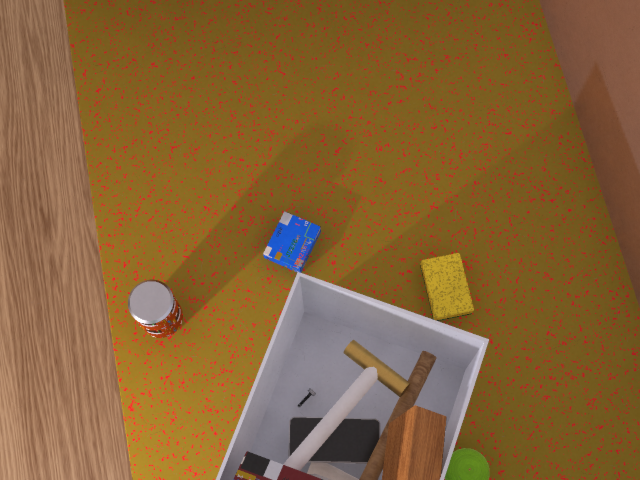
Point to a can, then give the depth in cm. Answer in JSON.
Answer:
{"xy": [155, 308], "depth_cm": 154.6}

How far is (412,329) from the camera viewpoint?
1496 mm

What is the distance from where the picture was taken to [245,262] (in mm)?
1684

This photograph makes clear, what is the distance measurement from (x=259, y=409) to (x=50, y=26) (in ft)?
5.09

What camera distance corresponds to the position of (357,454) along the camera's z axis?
1512 millimetres

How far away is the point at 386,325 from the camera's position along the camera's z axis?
153.2 centimetres

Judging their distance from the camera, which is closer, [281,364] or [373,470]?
[373,470]

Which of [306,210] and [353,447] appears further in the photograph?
[306,210]

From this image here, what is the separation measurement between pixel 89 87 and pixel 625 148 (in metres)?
0.96

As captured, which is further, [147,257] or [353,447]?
[147,257]

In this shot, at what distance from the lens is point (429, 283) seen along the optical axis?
1640mm

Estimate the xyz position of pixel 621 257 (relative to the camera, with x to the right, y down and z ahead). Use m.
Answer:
(0.525, 0.030, 1.676)

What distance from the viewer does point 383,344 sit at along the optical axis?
5.350 ft

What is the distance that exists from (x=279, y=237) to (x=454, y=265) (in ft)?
1.00

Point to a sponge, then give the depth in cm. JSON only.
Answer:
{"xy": [446, 287], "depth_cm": 163.7}

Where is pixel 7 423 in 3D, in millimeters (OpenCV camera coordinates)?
(-746, 438, 2298)

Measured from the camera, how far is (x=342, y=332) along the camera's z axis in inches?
64.51

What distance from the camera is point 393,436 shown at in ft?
4.67

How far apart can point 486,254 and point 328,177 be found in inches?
12.29
